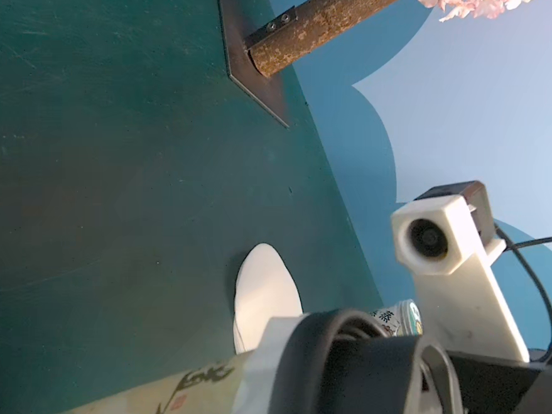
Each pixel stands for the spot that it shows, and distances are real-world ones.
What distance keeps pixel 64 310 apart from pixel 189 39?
0.851 feet

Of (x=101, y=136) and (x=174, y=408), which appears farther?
(x=101, y=136)

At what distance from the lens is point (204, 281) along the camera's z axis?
31.5 cm

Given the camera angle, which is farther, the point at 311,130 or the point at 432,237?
the point at 311,130

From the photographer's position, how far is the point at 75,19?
268 mm

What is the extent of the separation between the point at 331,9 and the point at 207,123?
209 mm

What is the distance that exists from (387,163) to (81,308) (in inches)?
22.81

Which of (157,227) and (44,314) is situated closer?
(44,314)

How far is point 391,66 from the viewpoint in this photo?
66.3 cm

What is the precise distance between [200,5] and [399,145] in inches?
15.88

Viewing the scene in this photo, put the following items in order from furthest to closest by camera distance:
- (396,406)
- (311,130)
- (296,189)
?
(311,130), (296,189), (396,406)

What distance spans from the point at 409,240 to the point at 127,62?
0.226m

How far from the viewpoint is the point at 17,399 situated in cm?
18.6

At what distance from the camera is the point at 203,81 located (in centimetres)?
38.6

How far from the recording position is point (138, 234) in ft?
0.887

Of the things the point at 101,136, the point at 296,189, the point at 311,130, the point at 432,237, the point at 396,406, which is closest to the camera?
the point at 396,406

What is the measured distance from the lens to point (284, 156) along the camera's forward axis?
521mm

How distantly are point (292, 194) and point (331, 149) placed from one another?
0.248 m

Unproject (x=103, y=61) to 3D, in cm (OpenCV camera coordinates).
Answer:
(-11.6, -9.2, 28.0)

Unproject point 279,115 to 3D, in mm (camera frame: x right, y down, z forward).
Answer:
(5, -109, 535)

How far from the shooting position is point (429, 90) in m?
0.656

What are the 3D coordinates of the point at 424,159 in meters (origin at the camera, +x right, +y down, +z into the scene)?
(0.243, -0.073, 0.688)

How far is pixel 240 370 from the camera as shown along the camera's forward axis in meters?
0.094
